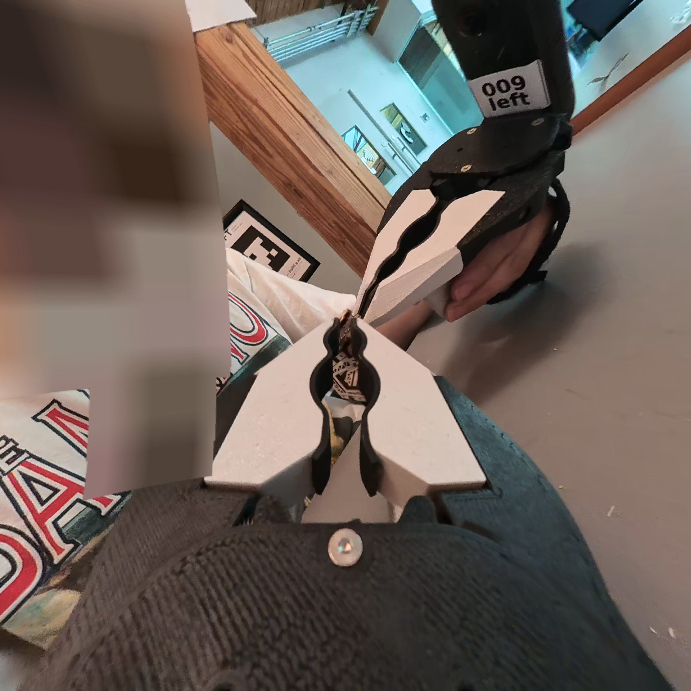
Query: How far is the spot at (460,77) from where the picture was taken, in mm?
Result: Approx. 4279 mm
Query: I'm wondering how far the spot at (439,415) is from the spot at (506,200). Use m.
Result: Approx. 0.125 m
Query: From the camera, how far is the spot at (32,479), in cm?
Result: Approx. 22.5 cm
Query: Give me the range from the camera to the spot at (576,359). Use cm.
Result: Approx. 15.6 cm
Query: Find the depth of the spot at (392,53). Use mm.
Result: Approx. 4319 mm
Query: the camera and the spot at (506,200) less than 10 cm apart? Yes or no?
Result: No
